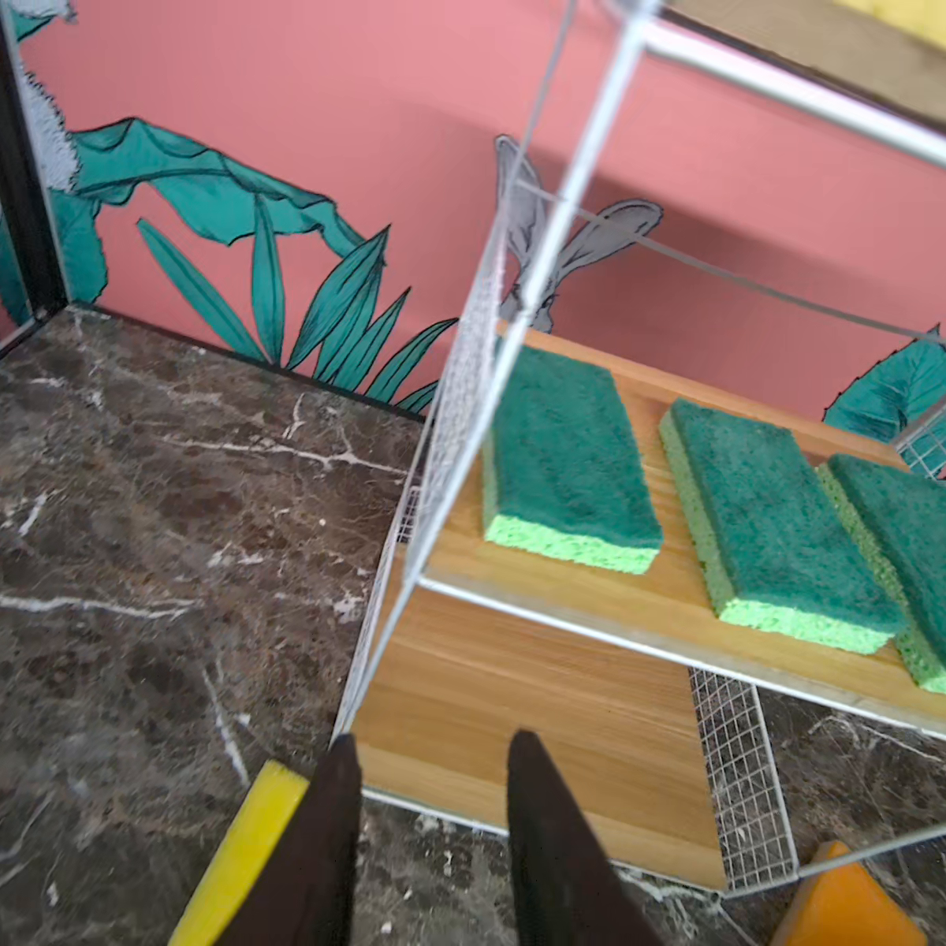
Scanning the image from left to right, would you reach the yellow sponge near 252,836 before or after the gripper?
Before
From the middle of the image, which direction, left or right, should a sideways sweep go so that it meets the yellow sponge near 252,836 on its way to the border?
Left
